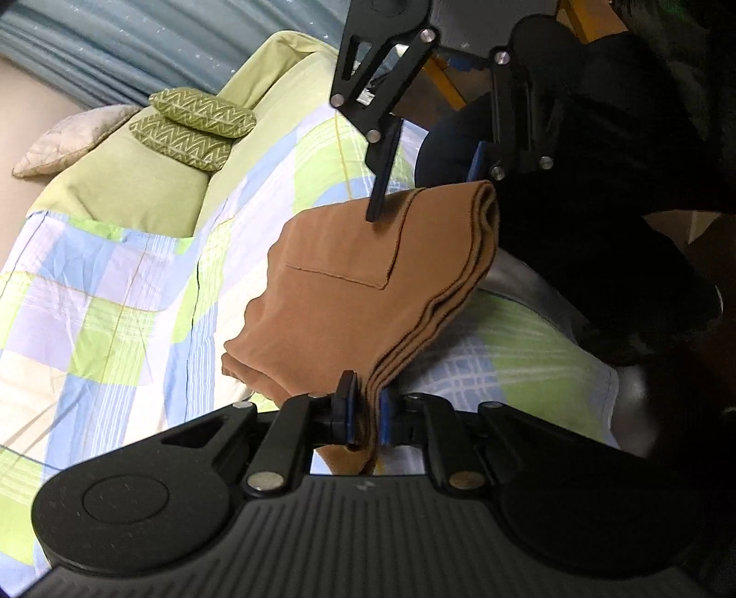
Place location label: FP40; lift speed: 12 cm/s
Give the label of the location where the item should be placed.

FP40

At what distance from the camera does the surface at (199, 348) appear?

about 361 mm

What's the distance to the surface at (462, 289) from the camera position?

about 152 mm

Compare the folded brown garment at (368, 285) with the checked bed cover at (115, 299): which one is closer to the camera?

the folded brown garment

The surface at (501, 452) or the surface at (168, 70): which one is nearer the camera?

the surface at (501, 452)

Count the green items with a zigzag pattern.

Two

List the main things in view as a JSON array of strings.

["folded brown garment", "checked cover", "green cushions", "pale cushion", "blue curtain", "black grippers"]

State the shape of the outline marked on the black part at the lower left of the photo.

The outline is round, like a circle or oval.

